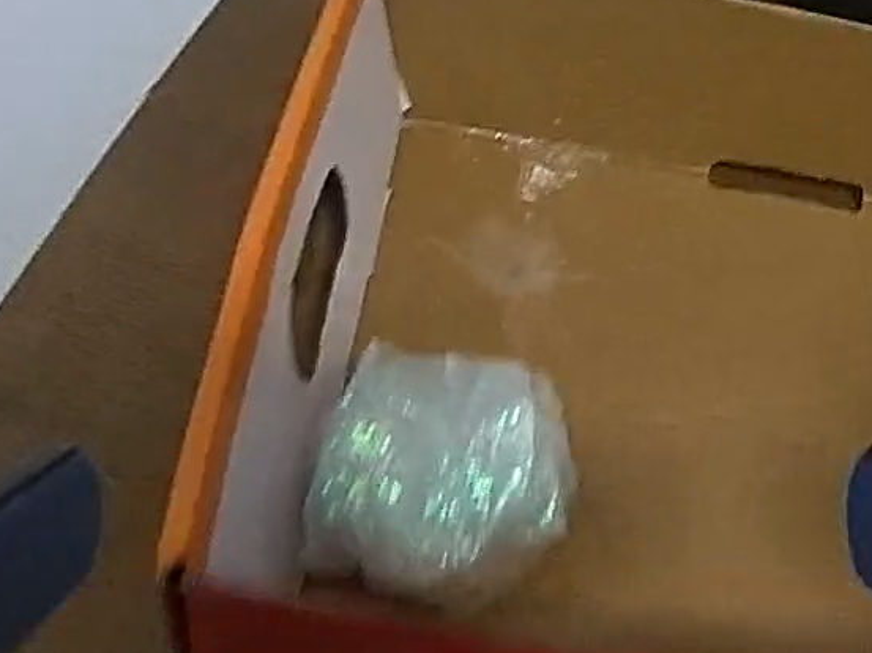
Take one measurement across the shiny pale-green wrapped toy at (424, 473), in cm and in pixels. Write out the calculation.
True size ≈ 5.6 cm
Endpoints: (316, 451), (569, 503)
Size in the image = √((569 − 316)² + (503 − 451)²) = 258 px
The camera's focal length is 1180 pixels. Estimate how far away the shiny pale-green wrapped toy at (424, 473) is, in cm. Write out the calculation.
Distance from the camera = focal length × true size / size in the image = 1180 × 5.6 / 258 = 25.6 cm
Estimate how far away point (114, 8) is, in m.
0.712
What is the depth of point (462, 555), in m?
0.239
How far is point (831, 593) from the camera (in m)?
0.296
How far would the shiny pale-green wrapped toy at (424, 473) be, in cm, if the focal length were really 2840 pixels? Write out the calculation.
Distance from the camera = focal length × true size / size in the image = 2840 × 5.6 / 258 = 61.6 cm
